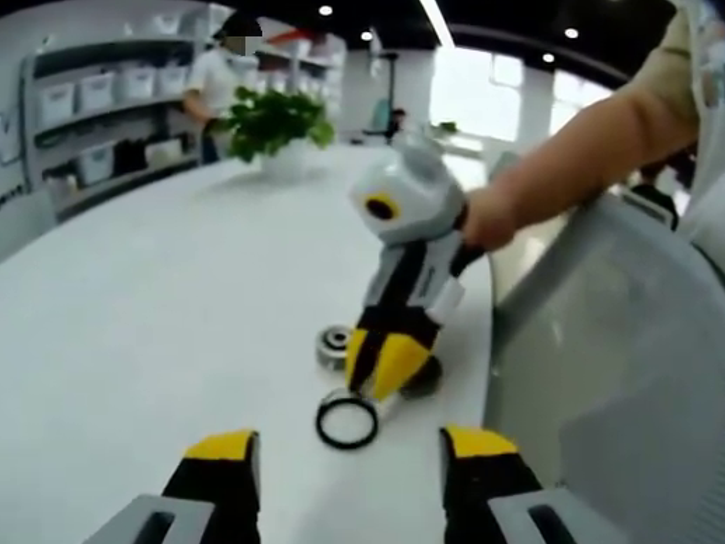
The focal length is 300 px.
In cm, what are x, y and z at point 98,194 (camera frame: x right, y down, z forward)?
(-211.7, -69.9, 166.6)

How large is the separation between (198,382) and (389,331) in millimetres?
171

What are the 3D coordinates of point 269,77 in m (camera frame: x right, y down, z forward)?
(-0.940, -2.104, 2.601)

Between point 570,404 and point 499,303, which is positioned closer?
point 570,404

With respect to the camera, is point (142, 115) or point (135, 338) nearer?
point (135, 338)

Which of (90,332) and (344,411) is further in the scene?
(90,332)

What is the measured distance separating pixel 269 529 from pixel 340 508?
0.047 metres

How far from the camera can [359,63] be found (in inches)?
156.81

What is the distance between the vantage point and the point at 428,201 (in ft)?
0.670

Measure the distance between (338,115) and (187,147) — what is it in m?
2.486

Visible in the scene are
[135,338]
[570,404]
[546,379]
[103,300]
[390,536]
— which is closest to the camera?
[390,536]

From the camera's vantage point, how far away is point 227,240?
0.470 meters

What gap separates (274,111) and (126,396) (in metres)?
0.756

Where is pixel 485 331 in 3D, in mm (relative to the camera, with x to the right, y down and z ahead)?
(135, 63, 302)

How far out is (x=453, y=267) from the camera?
20.7 centimetres

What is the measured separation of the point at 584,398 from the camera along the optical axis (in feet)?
0.587

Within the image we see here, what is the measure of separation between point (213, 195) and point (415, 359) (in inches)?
28.86

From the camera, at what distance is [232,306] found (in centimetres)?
31.6

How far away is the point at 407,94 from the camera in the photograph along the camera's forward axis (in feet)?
14.044

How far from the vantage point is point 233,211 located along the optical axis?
0.601 m

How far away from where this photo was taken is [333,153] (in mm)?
1376

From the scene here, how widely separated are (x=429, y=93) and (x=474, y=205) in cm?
496.9

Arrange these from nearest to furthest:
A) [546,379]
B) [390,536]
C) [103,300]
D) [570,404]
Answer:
[390,536], [570,404], [546,379], [103,300]
